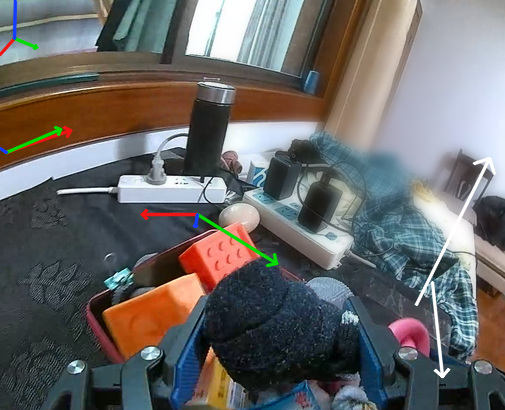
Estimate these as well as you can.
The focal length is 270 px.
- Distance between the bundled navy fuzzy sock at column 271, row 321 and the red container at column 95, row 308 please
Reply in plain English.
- Between the bundled navy fuzzy sock at column 271, row 321 and the red container at column 95, row 308, the distance is 0.175 metres.
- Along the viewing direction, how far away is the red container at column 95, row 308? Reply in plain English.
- In this image, the depth of the red container at column 95, row 308 is roughly 0.180 metres.
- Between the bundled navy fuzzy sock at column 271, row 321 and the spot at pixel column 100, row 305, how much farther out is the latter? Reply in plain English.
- The spot at pixel column 100, row 305 is farther from the camera than the bundled navy fuzzy sock at column 271, row 321 by 0.105 metres.
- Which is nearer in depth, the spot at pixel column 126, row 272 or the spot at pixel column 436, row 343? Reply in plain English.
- Between the spot at pixel column 126, row 272 and the spot at pixel column 436, row 343, the one closer to the camera is the spot at pixel column 126, row 272.
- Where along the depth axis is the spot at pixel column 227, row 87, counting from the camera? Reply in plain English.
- From where the picture was taken, the spot at pixel column 227, row 87 is about 0.424 metres away.
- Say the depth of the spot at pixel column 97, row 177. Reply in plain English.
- From the viewpoint of this photo, the spot at pixel column 97, row 177 is 0.450 metres away.
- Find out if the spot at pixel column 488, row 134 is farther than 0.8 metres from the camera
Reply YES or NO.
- YES
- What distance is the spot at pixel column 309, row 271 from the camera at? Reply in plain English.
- The spot at pixel column 309, row 271 sits 0.362 metres from the camera.
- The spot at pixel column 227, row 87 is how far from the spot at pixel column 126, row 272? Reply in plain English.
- Between the spot at pixel column 126, row 272 and the spot at pixel column 227, row 87, the distance is 0.338 metres.
